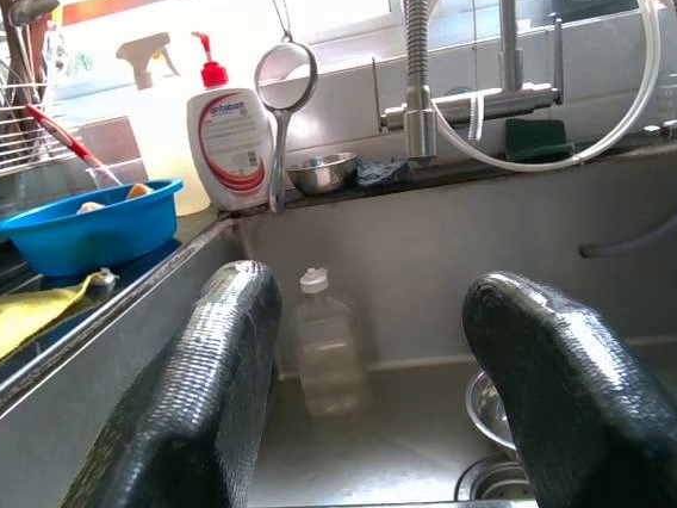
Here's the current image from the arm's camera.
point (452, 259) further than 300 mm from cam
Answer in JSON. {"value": true}
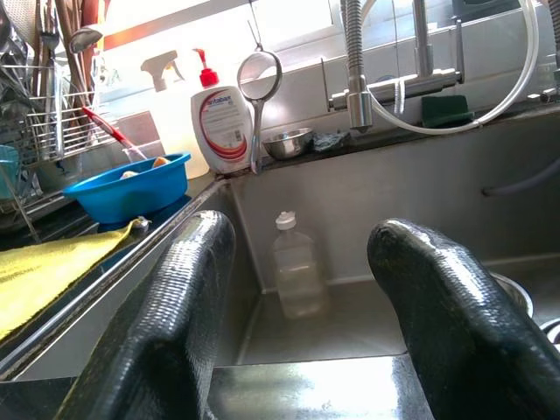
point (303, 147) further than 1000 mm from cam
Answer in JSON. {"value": false}
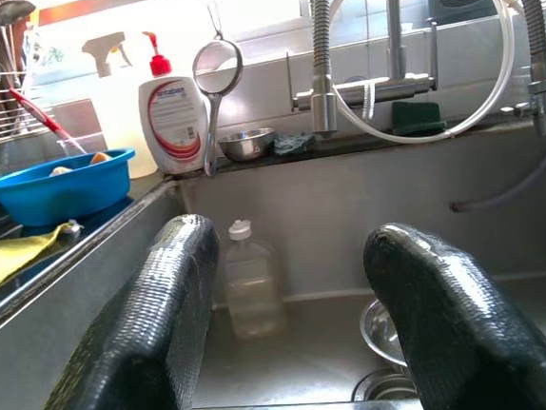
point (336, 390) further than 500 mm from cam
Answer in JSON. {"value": false}
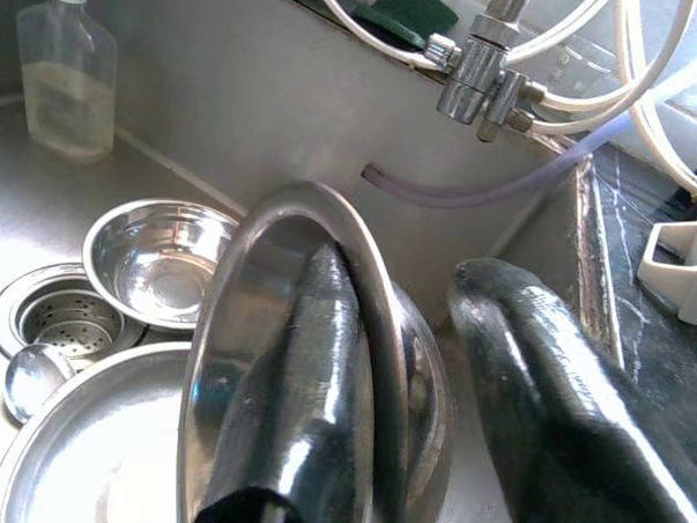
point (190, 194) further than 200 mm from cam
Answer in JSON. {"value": true}
